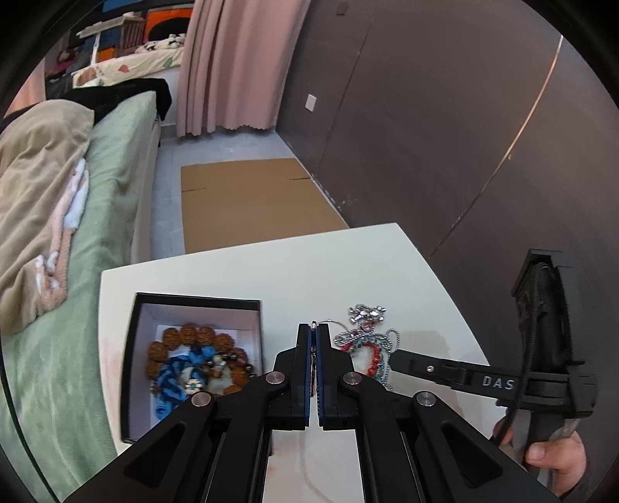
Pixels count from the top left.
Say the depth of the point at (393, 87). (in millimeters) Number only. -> 632
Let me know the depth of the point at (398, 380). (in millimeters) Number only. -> 223
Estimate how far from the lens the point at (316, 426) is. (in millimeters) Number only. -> 179
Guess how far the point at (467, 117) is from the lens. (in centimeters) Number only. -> 45.4
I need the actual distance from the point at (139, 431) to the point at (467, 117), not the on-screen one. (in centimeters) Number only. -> 85.2
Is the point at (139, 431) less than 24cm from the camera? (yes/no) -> Yes.
